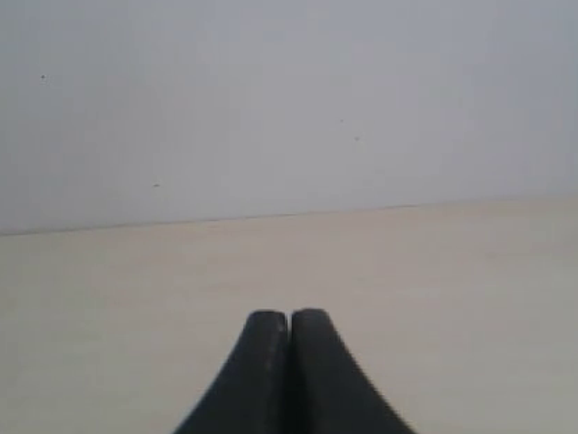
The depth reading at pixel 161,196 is 719 millimeters.
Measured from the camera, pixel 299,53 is 656 millimeters away.
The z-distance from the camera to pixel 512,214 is 699 millimeters.
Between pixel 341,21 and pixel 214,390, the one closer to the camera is pixel 214,390.
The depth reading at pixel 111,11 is 629 millimeters.
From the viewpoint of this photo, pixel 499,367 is 477 millimeters away.
